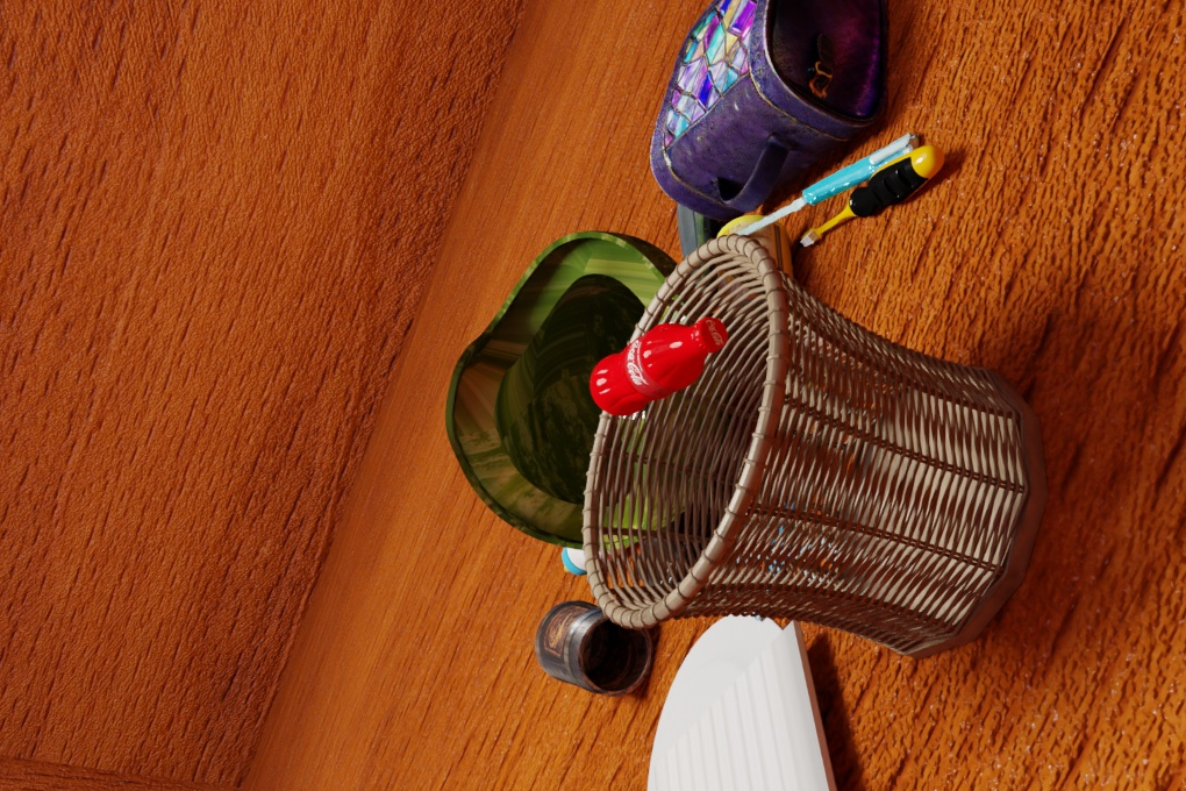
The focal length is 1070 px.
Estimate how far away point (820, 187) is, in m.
0.864
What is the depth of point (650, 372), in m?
0.558
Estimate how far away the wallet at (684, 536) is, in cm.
96.7
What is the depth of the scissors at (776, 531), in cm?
81.1
